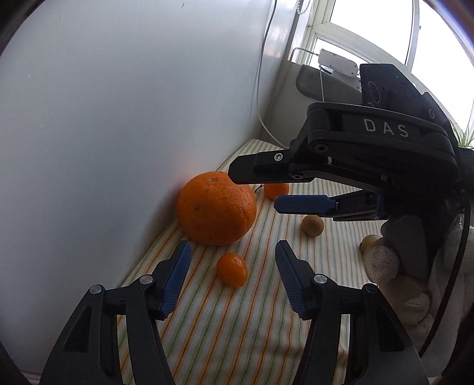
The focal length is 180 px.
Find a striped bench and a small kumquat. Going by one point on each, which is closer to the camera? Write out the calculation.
Striped bench: at (237, 332), depth: about 10.7 cm
Small kumquat: at (232, 269), depth: about 13.2 cm
Compare the depths: 10.7 < 13.2
Answer: striped bench
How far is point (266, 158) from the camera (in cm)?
10.6
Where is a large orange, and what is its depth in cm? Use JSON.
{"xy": [216, 208], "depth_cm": 14.1}
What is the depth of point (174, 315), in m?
0.108
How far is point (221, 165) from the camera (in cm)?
26.7
